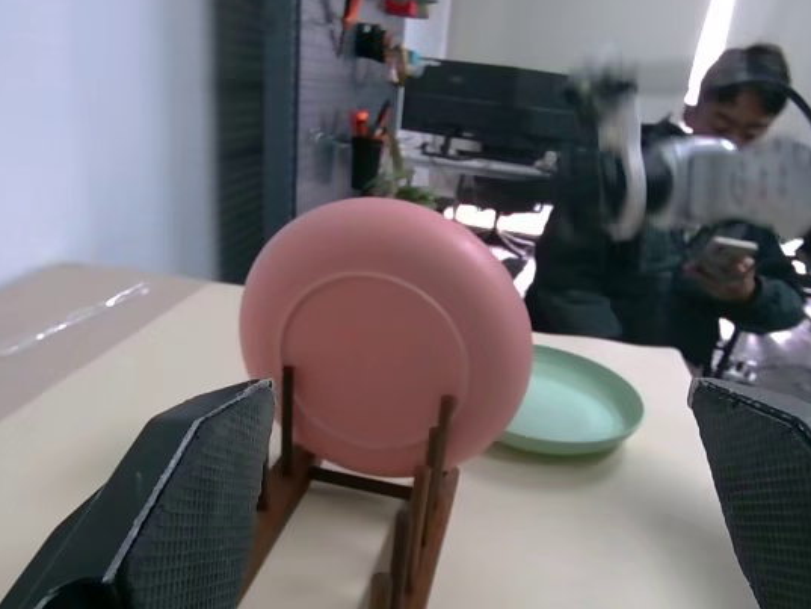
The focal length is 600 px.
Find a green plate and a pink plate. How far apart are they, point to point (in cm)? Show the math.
Green plate: at (582, 408), depth ≈ 56.6 cm
Pink plate: at (390, 310), depth ≈ 34.2 cm
Difference in the image plane ≈ 18.6 cm
Depth difference = 56.6 − 34.2 = 22.4 cm
Straight-line distance = √(difference in the image plane² + depth difference²) = √(18.6² + 22.4²) = 29.1 cm
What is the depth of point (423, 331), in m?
0.343
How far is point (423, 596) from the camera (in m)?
0.320
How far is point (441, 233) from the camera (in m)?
0.327
